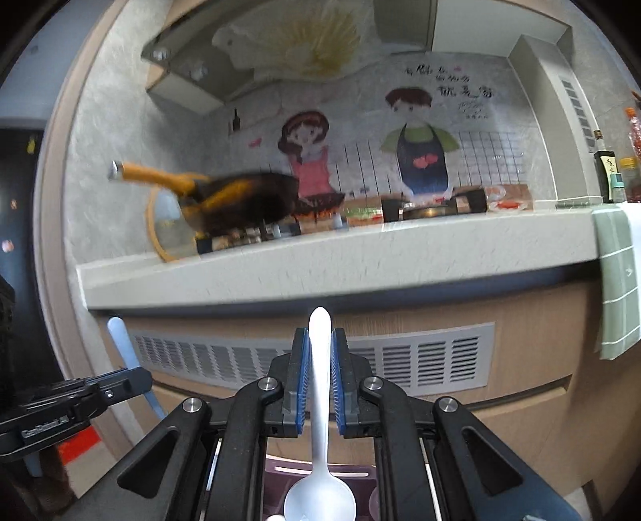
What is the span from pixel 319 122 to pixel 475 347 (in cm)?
83.9

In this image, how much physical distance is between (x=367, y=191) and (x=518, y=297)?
0.644 meters

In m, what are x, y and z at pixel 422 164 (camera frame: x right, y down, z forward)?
(0.339, -0.347, 0.699)

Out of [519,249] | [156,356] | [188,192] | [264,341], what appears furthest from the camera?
[188,192]

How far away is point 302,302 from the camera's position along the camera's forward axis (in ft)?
0.861

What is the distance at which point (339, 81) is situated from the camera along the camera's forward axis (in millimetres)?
712

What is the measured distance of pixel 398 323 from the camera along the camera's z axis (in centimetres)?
23.7

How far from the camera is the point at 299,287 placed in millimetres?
233

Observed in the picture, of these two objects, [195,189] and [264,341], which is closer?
[264,341]

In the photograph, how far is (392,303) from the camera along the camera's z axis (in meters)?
0.236

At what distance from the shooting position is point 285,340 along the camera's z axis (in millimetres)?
275

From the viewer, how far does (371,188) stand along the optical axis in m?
0.763

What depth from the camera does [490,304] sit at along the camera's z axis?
0.677 ft

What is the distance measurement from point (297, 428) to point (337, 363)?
0.035 m

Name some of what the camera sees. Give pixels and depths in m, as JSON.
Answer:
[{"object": "wall mural", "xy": [449, 86], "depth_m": 0.603}, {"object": "white plastic spoon", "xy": [320, 385], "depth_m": 0.118}]

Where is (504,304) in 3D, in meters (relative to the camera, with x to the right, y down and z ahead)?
(0.193, 0.034, 0.201)

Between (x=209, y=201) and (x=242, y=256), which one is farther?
(x=209, y=201)

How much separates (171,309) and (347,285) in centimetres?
27.8
